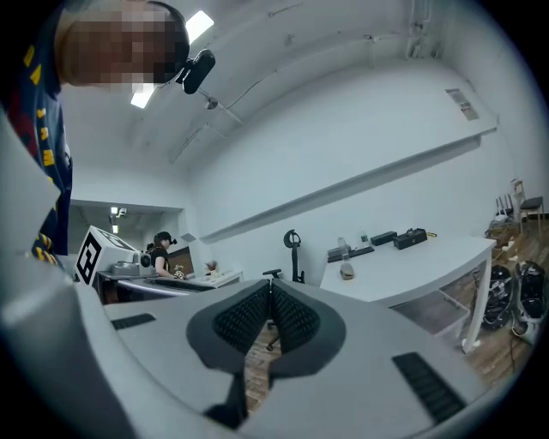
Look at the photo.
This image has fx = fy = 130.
<question>Report the depth value at point x=200, y=213. Use feet. Round it. Answer in JSON.</question>
<answer>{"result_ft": 8}</answer>
<question>Report the depth value at point x=280, y=123. Use feet. Round it. Answer in JSON.</question>
<answer>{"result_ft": 5}</answer>
<question>Report the depth value at point x=363, y=249. Use feet. Round it. Answer in JSON.</question>
<answer>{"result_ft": 4}</answer>
<question>Report the depth value at point x=212, y=105. Use feet. Round it. Answer in JSON.</question>
<answer>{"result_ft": 4}</answer>
<question>Report the depth value at point x=330, y=124. Use feet. Round it. Answer in JSON.</question>
<answer>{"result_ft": 4}</answer>
<question>Report the depth value at point x=358, y=230. Use feet. Round it. Answer in JSON.</question>
<answer>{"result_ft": 4}</answer>
<question>Camera-to-point x=364, y=227 range? Use feet. Round it. Answer in JSON.</question>
<answer>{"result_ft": 4}</answer>
